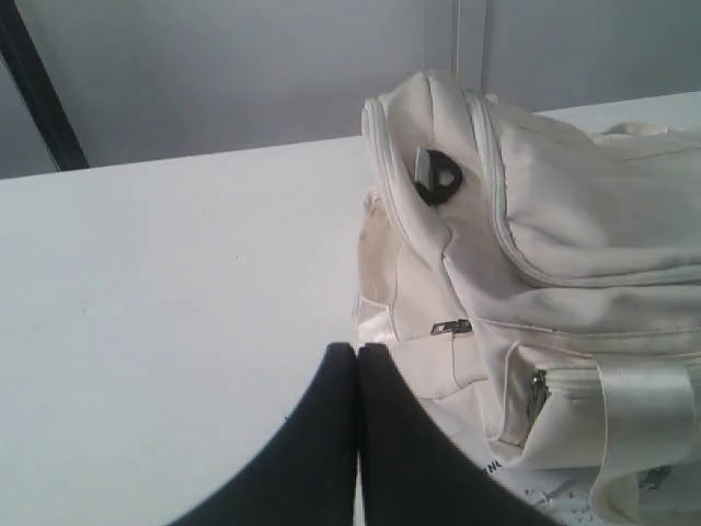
Input: How far would I have to move to get from pixel x=670, y=146 to pixel x=441, y=49 in a straight line? Measure in mm.
Output: 624 millimeters
Input: Tell me: pixel x=124, y=173 or pixel x=32, y=18, which is nearer the camera?
Output: pixel x=124, y=173
Input: Give me the direct distance from pixel x=214, y=24 to pixel x=539, y=400. Measure in mm.
Output: 895 millimeters
Input: Please verify whether the lens is less than 2000 millimeters from pixel x=441, y=49. Reply YES or NO.
Output: YES
Input: Looking at this photo, what's the depth of pixel x=670, y=146? Measure in mm.
Output: 477 millimeters
Input: Which of pixel x=539, y=400 and pixel x=214, y=24 is the camera farther from?
Output: pixel x=214, y=24
